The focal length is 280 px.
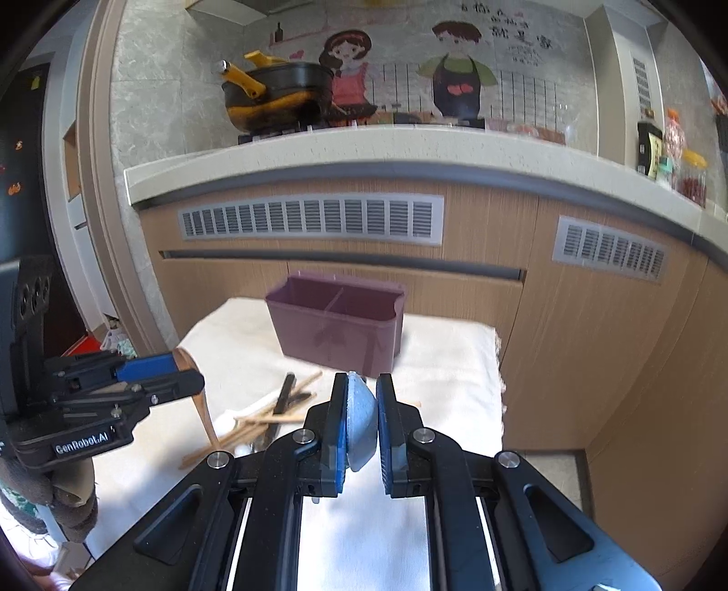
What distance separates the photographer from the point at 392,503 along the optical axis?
230 millimetres

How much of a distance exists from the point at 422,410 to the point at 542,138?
3.131ft

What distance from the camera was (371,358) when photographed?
0.364m

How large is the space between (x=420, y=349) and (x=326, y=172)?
32.4cm

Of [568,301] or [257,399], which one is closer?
[257,399]

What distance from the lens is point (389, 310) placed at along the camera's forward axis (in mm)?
395

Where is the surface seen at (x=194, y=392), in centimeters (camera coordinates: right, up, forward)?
(-11.1, -5.6, 15.6)

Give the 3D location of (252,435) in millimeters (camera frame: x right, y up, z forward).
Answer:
(-136, -158, 304)

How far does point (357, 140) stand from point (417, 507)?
0.469m

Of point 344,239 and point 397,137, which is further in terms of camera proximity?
point 344,239

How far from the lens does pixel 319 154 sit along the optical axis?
1.261 ft

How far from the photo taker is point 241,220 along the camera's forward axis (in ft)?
1.673

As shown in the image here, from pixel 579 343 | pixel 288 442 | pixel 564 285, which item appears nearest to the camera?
pixel 288 442

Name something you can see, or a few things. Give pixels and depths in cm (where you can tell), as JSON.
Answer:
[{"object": "pot", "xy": [277, 100], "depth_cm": 51.4}, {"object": "purple two-compartment caddy", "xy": [337, 331], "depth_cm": 35.4}, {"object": "wooden spoon", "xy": [204, 410]}, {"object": "grey-blue spoon", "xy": [361, 422], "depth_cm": 9.9}]

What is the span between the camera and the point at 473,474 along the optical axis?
0.211 ft

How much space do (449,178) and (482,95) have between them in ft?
2.127

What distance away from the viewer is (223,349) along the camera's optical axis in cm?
44.9

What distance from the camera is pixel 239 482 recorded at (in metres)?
0.062
